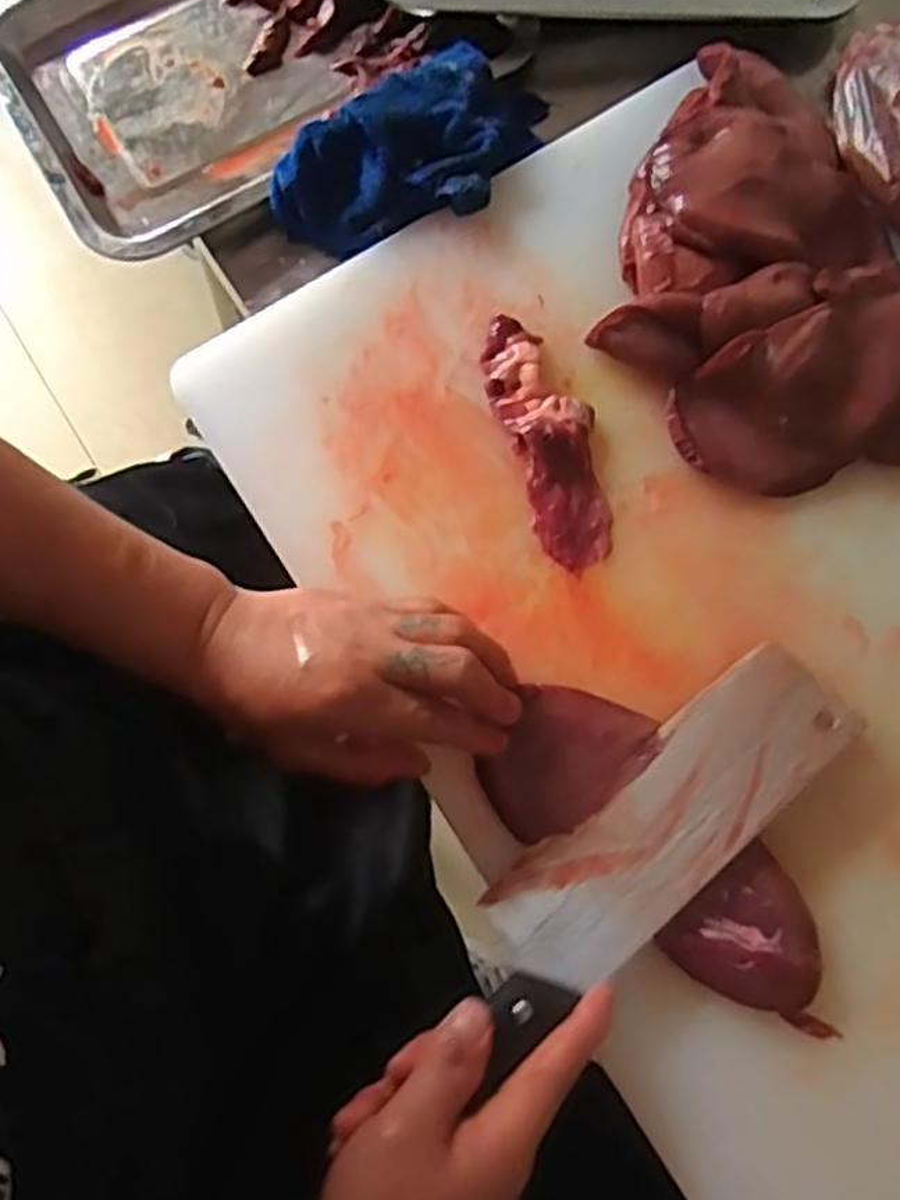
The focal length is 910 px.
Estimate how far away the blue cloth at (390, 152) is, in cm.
51.5
